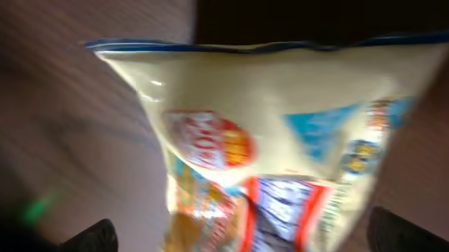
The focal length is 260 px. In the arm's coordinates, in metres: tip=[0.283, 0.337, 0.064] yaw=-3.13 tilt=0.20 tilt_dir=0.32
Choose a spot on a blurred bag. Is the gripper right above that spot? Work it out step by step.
Blurred bag: pixel (277, 143)
Spot straight below the gripper: (252, 166)
Gap right in the image: about 0.011 m
Gap up in the image: about 0.015 m
Image right, in the arm's axes = (cos(yaw), sin(yaw)) = (cos(-3.13), sin(-3.13)) = (-1.000, -0.012)
Image up, in the arm's axes = (-sin(yaw), cos(yaw)) = (0.012, -1.000)
Move = gap right * image right + gap up * image up = 0.011 * (-1.000, -0.012) + 0.015 * (0.012, -1.000) = (-0.011, -0.015) m
Goal = tip + move = (0.283, 0.337) + (-0.011, -0.015) = (0.272, 0.322) m
Distance to move = sqrt((-0.011)^2 + (-0.015)^2) = 0.019 m
Lined up (within 0.02 m)? 0.019 < 0.02, so yes
